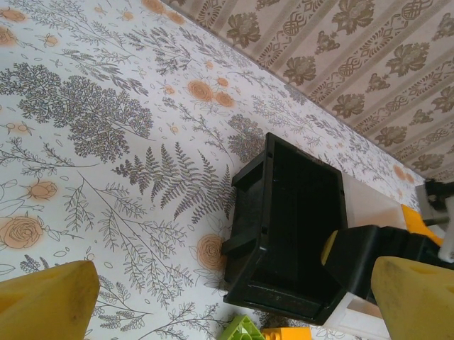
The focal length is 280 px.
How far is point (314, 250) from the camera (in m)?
0.336
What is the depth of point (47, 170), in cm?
25.5
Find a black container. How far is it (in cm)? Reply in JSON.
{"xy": [291, 203], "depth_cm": 39.5}
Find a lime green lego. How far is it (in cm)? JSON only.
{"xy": [242, 329], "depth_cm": 25.9}
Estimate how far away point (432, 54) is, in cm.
49.7
